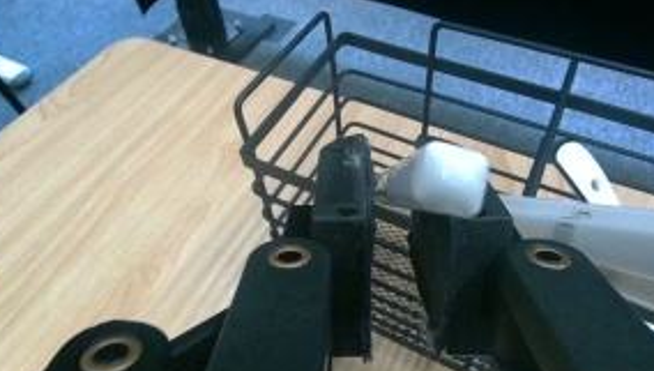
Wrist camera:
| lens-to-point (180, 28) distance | 1504 mm |
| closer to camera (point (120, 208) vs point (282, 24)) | point (120, 208) |
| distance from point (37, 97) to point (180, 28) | 440 mm |
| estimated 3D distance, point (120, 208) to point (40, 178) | 73 mm |
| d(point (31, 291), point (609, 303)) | 324 mm |
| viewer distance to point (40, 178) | 359 mm |
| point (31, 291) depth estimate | 303 mm |
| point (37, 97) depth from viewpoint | 1393 mm |
